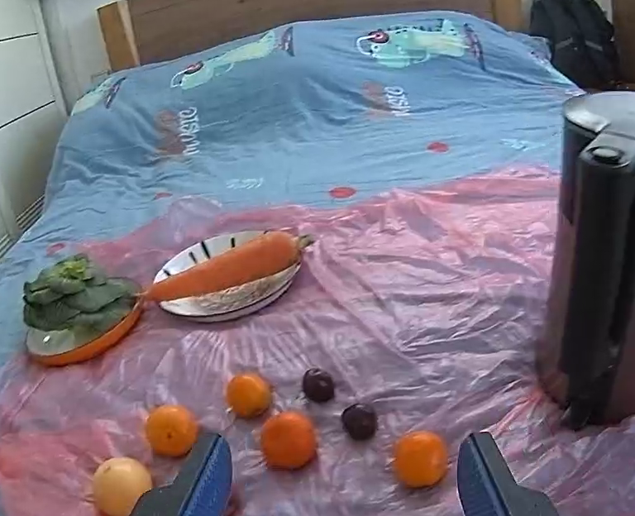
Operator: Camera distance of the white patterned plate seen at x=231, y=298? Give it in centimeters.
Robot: 59 cm, roughly.
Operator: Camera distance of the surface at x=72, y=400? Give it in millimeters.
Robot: About 466 mm from the camera.
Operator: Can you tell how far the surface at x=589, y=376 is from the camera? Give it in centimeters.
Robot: Roughly 27 cm from the viewpoint.
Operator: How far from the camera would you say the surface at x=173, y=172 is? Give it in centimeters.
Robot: 111 cm, roughly.
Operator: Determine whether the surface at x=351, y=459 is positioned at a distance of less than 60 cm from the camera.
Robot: yes
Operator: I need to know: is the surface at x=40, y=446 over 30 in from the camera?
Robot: no
